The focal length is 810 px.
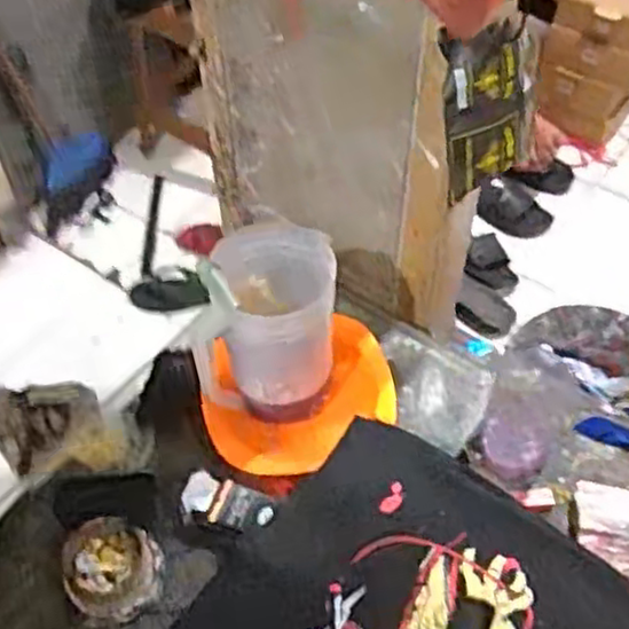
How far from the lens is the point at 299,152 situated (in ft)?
3.653

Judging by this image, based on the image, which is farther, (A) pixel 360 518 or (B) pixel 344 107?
(B) pixel 344 107

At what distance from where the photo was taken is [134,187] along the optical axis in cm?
246.5

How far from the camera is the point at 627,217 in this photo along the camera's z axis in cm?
237.4

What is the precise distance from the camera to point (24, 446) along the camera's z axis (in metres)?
1.461

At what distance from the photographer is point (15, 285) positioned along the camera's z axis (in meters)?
2.194

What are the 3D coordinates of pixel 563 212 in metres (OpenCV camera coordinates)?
(0.709, -0.287, 2.325)

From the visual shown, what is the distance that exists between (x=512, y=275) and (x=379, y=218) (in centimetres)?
111.3

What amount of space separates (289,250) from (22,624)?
0.489 m

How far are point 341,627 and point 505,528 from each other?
200 mm

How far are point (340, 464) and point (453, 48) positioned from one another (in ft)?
1.441

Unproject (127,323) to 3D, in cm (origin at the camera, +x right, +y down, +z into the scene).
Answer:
(-47.2, 2.6, 206.0)

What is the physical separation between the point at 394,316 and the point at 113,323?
3.629 ft

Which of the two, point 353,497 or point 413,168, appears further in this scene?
point 413,168

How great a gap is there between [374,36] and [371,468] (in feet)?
1.552

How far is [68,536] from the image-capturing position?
851mm

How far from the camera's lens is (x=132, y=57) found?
2.532 m

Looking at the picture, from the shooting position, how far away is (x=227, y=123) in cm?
115.6

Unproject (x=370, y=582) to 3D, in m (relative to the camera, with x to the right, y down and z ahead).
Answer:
(0.056, 0.266, 0.791)

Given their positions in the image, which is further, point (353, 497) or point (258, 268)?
point (258, 268)

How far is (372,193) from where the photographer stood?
1069 mm
